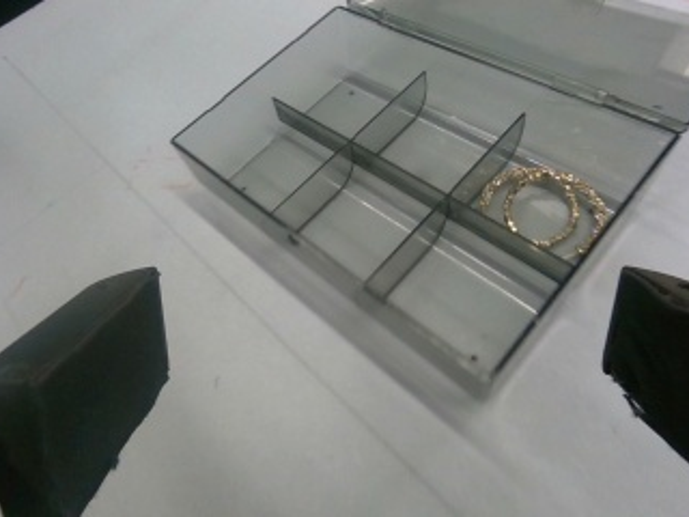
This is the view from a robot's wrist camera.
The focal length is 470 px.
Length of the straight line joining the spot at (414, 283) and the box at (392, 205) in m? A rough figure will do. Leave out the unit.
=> 0.04
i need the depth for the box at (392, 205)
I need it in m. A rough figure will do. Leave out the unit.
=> 0.24
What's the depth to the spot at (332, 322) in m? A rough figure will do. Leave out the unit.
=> 0.21
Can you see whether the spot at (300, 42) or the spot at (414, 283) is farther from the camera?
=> spot at (300, 42)
